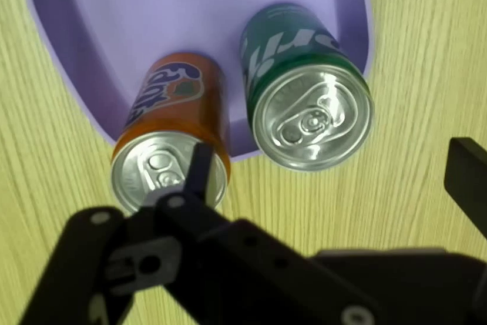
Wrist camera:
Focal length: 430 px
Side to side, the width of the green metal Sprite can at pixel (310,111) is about 1.9 inches.
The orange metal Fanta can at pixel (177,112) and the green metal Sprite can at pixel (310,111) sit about 2.4 inches from each other.
